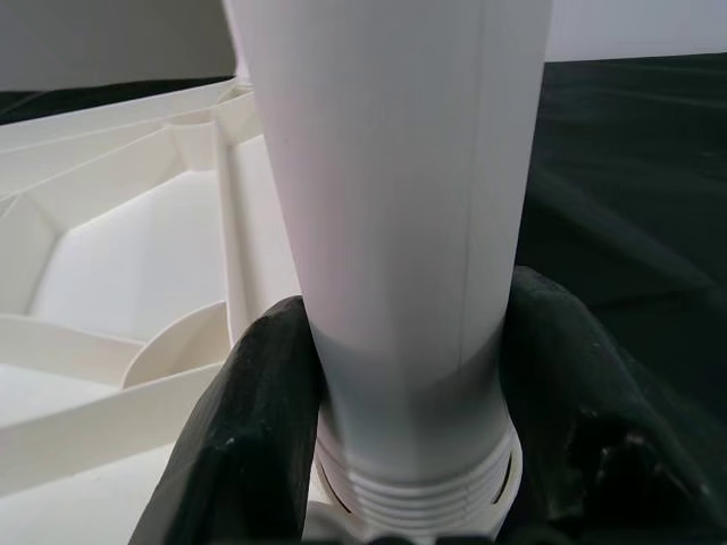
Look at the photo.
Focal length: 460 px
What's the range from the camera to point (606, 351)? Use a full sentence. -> From the lens, point (606, 351) is about 6.2 centimetres away.
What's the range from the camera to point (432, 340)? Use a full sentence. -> From the lens, point (432, 340) is about 6.7 centimetres away.
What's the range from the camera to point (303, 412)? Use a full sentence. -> From the lens, point (303, 412) is about 6.8 centimetres away.
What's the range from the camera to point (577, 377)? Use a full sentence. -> From the lens, point (577, 377) is about 5.9 centimetres away.
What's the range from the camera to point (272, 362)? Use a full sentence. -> From the lens, point (272, 362) is about 6.5 centimetres away.
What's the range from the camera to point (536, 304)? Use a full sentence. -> From the lens, point (536, 304) is about 7.1 centimetres away.
